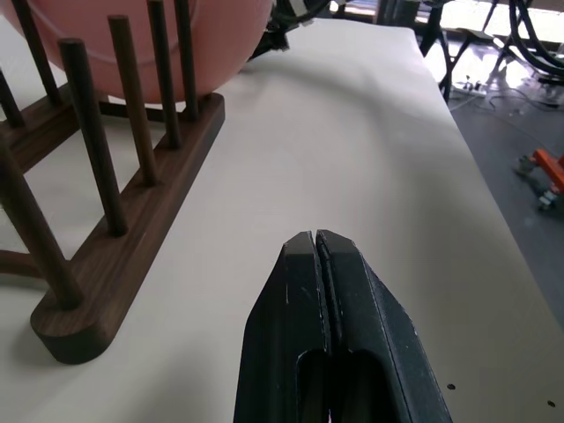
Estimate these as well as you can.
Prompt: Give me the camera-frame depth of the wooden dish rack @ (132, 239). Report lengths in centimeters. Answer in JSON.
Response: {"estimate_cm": 14.8}

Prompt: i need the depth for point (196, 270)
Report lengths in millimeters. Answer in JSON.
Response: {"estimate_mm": 166}

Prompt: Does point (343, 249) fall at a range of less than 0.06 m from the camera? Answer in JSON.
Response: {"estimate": false}

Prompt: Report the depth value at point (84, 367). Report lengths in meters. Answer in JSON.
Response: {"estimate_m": 0.127}

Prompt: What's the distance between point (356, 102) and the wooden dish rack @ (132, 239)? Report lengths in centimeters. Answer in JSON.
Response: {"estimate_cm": 25.4}

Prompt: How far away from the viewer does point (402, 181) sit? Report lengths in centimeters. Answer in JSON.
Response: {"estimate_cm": 23.5}

